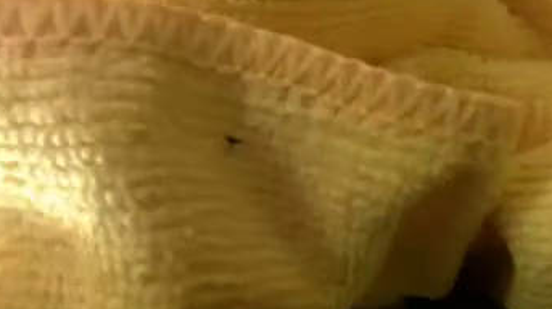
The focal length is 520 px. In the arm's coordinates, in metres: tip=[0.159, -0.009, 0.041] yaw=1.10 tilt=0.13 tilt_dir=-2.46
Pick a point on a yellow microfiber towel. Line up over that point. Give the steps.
Yellow microfiber towel: pixel (182, 139)
Spot straight below the gripper: (378, 288)
Gap right in the picture ≈ -0.026 m
Gap up in the picture ≈ 0.037 m
Picture right, in the arm's axes = (cos(yaw), sin(yaw)) = (cos(1.10), sin(1.10)) = (0.454, 0.891)
Picture up, in the arm's axes = (-sin(yaw), cos(yaw)) = (-0.891, 0.454)
Move = gap right * picture right + gap up * picture up = -0.026 * (0.454, 0.891) + 0.037 * (-0.891, 0.454) = (-0.045, -0.006) m
Goal = tip + move = (0.159, -0.009) + (-0.045, -0.006) = (0.114, -0.015) m
Length of the move = sqrt((-0.045)^2 + (-0.006)^2) = 0.045 m
Already lined up (within 0.02 m)? 0.045 >= 0.02, so no
